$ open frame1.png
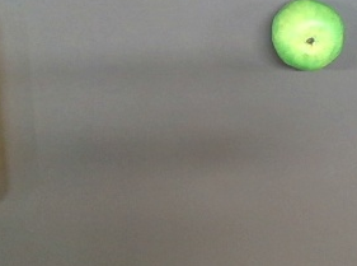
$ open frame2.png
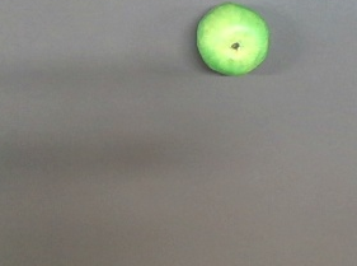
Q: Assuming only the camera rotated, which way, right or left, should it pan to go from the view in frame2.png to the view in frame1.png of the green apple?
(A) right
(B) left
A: (B) left
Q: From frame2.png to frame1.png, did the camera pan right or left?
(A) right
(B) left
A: (B) left
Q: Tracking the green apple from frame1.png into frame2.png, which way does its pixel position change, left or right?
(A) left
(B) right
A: (A) left
